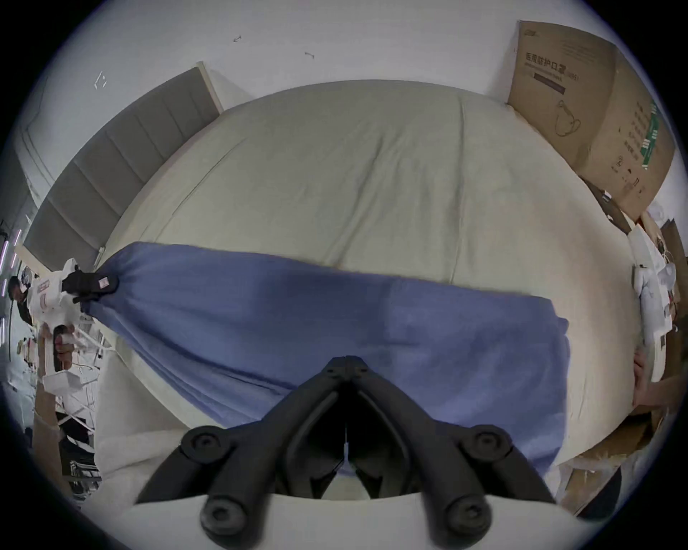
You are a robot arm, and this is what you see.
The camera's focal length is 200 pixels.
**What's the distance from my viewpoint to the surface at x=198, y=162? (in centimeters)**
40.2 centimeters.

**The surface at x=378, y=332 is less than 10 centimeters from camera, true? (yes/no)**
No.

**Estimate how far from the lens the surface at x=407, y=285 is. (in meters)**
0.174 meters.

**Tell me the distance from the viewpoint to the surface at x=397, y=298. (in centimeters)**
16.9 centimeters.

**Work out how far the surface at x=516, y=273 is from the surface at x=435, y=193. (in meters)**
0.135 meters.

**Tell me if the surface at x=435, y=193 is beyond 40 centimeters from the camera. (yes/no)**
No.

